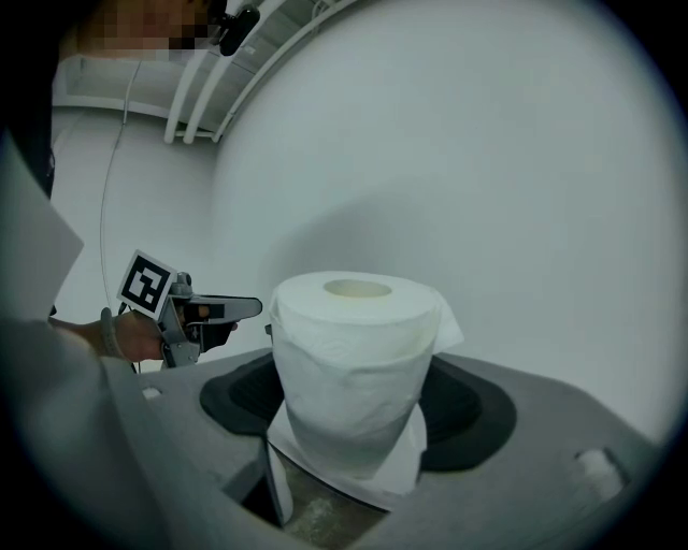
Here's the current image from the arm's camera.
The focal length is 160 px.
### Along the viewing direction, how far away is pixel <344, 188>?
33.8 centimeters

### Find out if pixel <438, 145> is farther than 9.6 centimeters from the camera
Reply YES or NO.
YES

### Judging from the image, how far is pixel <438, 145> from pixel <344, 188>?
20.8 centimeters

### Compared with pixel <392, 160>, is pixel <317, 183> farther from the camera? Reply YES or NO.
YES

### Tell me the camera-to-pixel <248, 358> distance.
6.3 centimeters

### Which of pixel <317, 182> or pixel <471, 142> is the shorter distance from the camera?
pixel <471, 142>

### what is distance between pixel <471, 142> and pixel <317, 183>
34.3 centimeters

